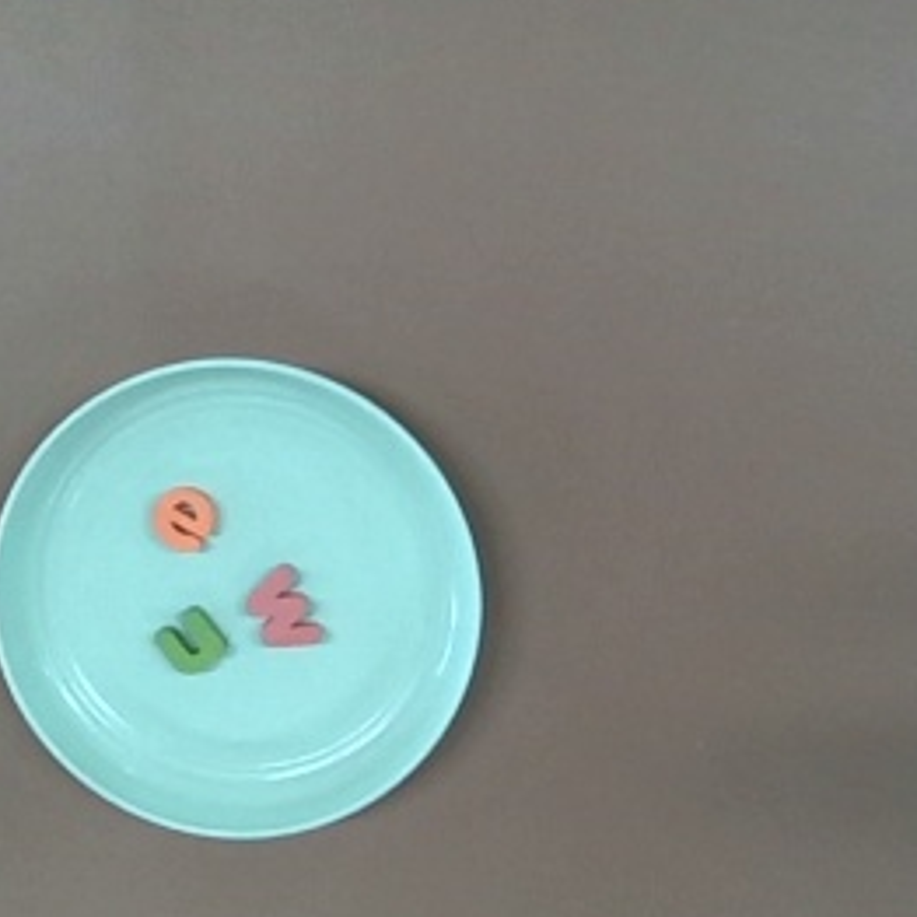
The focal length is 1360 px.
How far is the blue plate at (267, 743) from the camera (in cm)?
56.9
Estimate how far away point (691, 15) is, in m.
0.515
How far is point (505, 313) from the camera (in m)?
0.540
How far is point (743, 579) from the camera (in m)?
0.556
